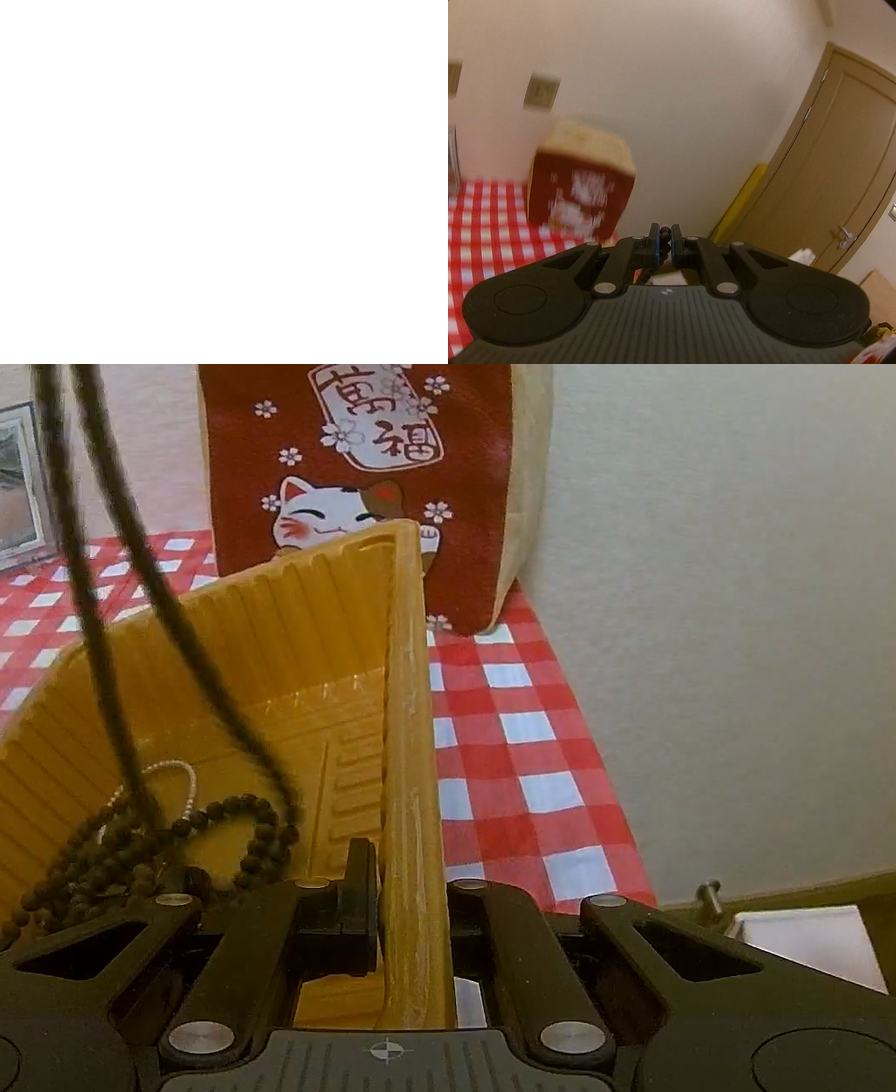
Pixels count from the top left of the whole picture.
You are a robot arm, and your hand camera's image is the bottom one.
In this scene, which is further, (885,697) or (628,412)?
(885,697)

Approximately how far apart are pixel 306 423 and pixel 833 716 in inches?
33.35

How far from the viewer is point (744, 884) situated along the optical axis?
1040mm

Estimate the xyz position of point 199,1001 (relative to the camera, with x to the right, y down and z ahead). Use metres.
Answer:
(-0.027, 0.031, 0.061)

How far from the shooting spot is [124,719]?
306 millimetres

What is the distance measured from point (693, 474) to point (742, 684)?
30.2cm

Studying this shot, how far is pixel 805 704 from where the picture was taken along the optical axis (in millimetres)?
822

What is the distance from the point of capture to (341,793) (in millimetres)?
219

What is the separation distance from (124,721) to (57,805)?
3.55 inches

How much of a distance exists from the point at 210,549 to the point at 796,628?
724 mm

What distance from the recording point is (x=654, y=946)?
8.0 cm

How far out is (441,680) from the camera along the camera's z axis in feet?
1.264

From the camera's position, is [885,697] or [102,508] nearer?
[102,508]

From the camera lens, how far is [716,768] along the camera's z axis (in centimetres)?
87.3

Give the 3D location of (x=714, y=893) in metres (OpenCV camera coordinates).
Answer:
(0.474, 0.292, 1.020)

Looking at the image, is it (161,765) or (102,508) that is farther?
(102,508)

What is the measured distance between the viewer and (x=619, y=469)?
2.025 ft
